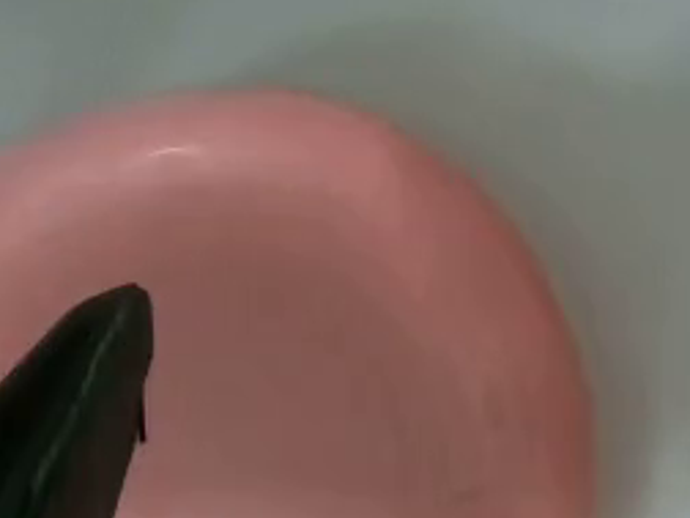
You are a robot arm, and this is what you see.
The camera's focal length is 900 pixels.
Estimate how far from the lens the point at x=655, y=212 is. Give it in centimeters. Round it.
20
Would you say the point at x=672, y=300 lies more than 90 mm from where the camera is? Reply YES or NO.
YES
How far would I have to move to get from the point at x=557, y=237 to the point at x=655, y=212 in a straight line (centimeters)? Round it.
2
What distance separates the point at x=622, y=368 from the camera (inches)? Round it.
7
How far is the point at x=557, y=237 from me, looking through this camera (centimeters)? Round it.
21
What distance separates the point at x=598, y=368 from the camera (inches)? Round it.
7
